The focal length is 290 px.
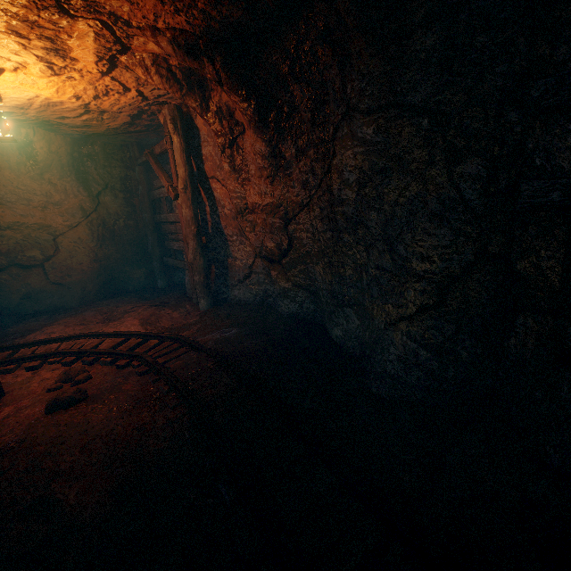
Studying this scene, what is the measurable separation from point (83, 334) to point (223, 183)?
13.9 feet

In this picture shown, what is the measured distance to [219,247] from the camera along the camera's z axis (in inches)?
293

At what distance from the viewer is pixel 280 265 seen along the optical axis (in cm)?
569

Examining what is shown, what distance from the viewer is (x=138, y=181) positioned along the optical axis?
8.88 metres

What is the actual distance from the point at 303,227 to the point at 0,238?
26.1ft

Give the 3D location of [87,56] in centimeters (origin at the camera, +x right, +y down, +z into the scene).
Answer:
(-281, -326, 407)

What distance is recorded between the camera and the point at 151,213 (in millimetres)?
9164

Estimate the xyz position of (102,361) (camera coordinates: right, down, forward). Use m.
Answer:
(-3.09, 1.28, 4.81)

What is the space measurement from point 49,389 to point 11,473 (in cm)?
170

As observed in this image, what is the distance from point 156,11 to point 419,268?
13.3 feet

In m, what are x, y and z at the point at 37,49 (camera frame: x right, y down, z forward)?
(-3.27, -3.12, 3.77)

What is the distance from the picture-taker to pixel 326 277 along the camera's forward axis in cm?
493

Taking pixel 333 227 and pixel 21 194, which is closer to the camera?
pixel 333 227

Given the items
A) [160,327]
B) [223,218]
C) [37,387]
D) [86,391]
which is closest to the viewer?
[86,391]

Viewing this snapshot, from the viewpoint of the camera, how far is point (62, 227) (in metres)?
7.96

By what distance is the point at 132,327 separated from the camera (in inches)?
237

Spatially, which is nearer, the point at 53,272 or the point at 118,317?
the point at 118,317

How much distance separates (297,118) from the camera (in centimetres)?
425

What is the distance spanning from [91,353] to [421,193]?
565cm

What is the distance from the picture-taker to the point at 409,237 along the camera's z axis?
3.27 m

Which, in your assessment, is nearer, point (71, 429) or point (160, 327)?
point (71, 429)

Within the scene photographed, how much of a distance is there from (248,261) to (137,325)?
277 cm

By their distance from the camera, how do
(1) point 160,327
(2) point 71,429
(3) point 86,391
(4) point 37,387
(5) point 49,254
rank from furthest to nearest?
1. (5) point 49,254
2. (1) point 160,327
3. (4) point 37,387
4. (3) point 86,391
5. (2) point 71,429
